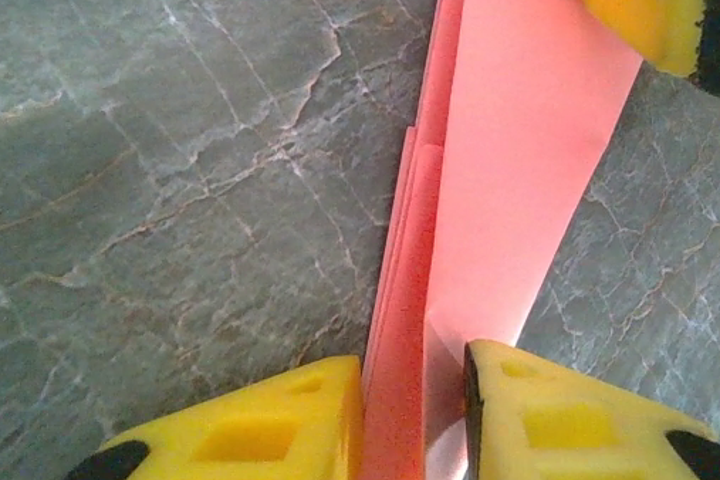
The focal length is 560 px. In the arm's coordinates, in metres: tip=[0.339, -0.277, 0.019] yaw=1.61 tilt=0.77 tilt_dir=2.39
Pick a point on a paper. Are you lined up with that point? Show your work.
Paper: pixel (526, 78)
Where the gripper would land if it went straight down: (403, 364)
Error right in the image ≈ 0.028 m
Error up in the image ≈ 0.053 m
Image right, in the arm's axes = (cos(yaw), sin(yaw)) = (cos(1.61), sin(1.61)) = (-0.039, 0.999)
Image up, in the arm's axes = (-sin(yaw), cos(yaw)) = (-0.999, -0.039)
Move = error right × image right + error up × image up = 0.028 × (-0.039, 0.999) + 0.053 × (-0.999, -0.039) = (-0.054, 0.026) m
Goal = tip + move = (0.339, -0.277) + (-0.054, 0.026) = (0.285, -0.251) m
Length of the move = √((-0.054)² + 0.026²) = 0.060 m
Lined up (within 0.02 m)? 0.060 ≥ 0.02, so no
